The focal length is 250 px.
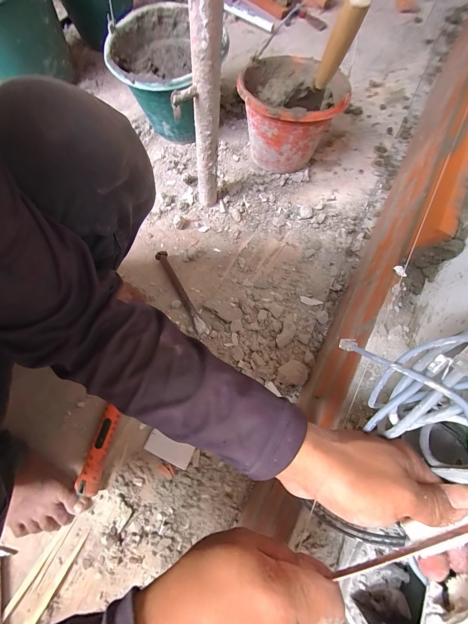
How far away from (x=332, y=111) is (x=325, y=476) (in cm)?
61.4

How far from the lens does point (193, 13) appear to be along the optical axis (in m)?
0.300

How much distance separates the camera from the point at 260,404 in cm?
18.2

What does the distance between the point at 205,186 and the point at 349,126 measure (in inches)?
19.50

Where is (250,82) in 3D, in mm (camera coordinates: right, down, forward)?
(38, -549, 587)

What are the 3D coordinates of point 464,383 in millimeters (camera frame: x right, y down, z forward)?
(143, 45, 153)

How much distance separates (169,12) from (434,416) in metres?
0.964

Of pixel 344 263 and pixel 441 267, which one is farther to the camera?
pixel 344 263

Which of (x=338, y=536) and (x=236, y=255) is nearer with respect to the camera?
(x=338, y=536)

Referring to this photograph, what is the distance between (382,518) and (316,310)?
0.421 meters

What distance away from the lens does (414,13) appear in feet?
2.888

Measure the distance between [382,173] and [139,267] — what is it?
27.25 inches

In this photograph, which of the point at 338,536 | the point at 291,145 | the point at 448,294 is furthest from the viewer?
the point at 291,145

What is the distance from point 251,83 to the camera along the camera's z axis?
594 mm

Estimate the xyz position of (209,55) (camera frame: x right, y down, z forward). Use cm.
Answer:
(-3.3, -34.6, 33.2)

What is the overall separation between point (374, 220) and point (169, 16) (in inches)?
28.38

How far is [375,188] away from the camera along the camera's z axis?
2.134 ft

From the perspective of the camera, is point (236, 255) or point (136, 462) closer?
point (136, 462)

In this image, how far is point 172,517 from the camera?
0.412 m

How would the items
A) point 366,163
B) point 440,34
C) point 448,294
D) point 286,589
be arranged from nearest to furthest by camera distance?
point 286,589 → point 448,294 → point 366,163 → point 440,34

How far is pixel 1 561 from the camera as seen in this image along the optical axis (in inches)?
15.12

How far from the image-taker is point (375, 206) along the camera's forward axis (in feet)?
2.102

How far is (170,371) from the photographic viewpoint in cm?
20.5
